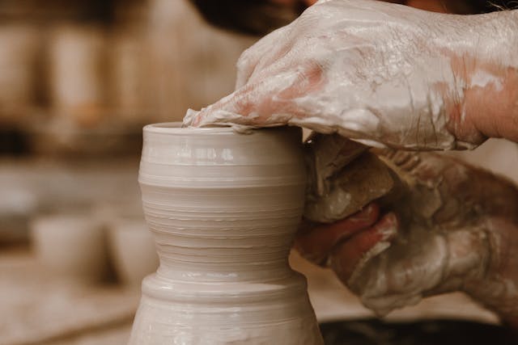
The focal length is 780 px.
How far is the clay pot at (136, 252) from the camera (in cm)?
253.7
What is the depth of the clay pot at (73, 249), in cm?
265.2
